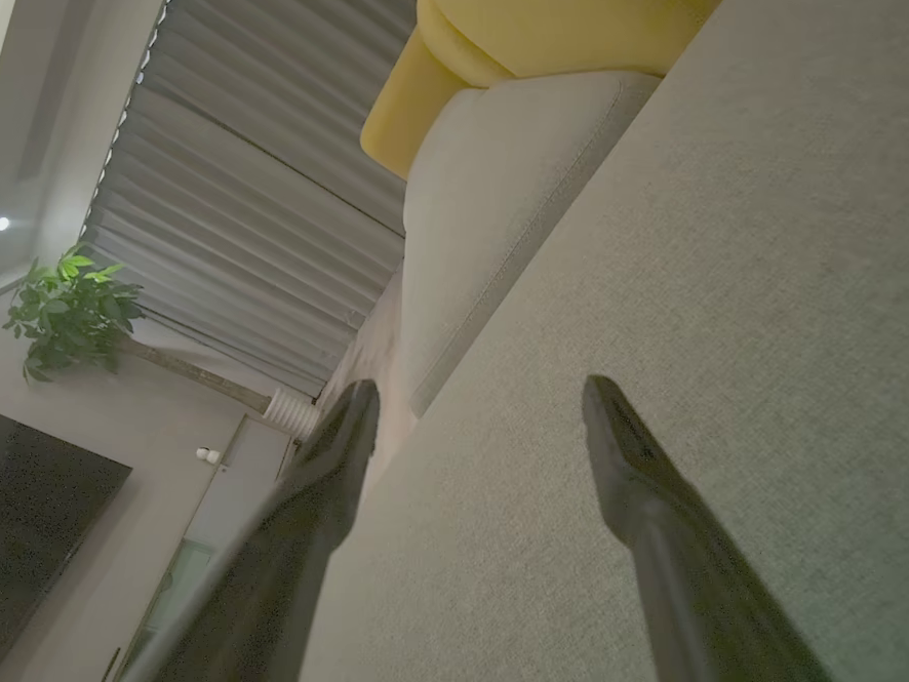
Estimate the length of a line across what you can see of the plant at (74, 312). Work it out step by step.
Actual size ≈ 76.0 cm
Edge pixels: (40, 381), (95, 270)
Size in the image = √((95 − 40)² + (381 − 270)²) = 124 px
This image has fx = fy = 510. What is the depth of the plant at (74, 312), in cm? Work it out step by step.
Depth = focal length × actual size ÷ size in the image = 510 × 76.0 ÷ 124 = 312.6 cm
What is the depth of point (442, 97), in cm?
268.6
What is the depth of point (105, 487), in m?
2.622
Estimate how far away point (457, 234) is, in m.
0.812
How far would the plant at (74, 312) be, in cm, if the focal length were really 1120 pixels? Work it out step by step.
Depth = focal length × actual size ÷ size in the image = 1120 × 76.0 ÷ 124 = 686.5 cm
